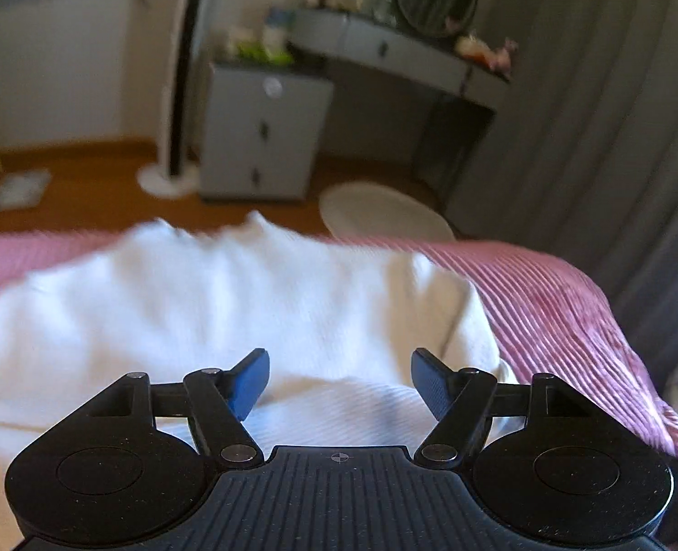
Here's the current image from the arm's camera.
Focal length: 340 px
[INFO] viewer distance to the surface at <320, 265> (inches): 11.5
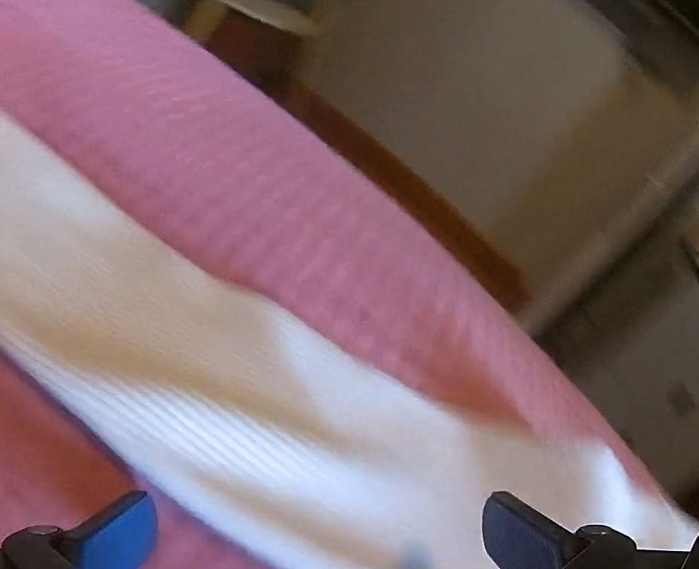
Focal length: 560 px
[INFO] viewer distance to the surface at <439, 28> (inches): 60.3
